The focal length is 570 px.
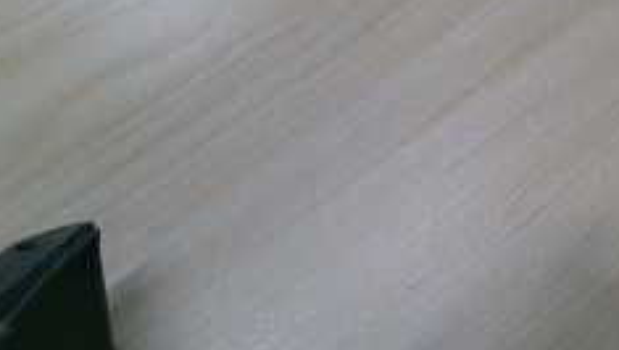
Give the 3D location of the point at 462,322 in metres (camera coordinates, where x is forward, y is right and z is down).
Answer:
(0.101, 0.028, 0.027)

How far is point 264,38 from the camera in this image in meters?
0.134

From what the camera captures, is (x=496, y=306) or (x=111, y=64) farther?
(x=111, y=64)

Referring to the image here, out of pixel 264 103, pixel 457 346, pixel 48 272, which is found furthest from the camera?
pixel 264 103

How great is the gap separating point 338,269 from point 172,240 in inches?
1.27

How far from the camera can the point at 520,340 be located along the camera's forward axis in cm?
10.0

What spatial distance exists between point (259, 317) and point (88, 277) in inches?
1.33

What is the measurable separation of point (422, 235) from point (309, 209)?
0.074 feet

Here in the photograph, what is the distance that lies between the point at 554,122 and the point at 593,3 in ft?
0.122

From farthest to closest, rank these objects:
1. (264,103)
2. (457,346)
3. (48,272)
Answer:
(264,103)
(457,346)
(48,272)

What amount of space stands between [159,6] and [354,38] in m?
0.047

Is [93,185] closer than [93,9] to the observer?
Yes

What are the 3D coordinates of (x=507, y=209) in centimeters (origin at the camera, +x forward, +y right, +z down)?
(11.2, 3.9, 0.7)

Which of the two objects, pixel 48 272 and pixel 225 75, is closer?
pixel 48 272

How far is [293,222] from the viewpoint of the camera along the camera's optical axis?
0.366 ft

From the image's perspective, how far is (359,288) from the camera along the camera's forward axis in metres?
0.105

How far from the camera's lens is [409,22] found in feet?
0.443

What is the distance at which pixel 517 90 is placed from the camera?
0.125 m

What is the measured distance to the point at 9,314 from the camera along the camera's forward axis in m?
0.064

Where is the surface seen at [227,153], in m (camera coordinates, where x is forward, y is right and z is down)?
(0.119, -0.017, -0.004)

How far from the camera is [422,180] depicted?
11.5 cm

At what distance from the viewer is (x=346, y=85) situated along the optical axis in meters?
0.127

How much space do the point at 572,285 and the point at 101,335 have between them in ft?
0.272
